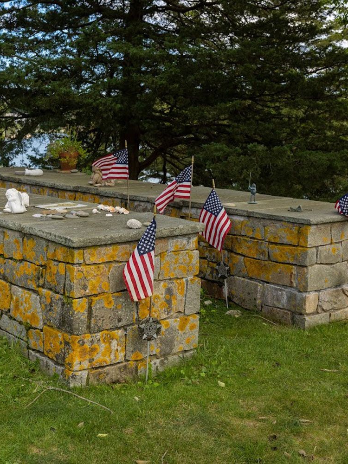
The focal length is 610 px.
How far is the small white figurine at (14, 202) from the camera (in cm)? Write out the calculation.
Edges: (4, 205), (29, 205)
True span ≈ 21.8 cm
Span in the image = 29 - 4 = 25 px
Depth = focal length * true span / span in the image = 610 * 21.8 / 25 = 531.9 cm
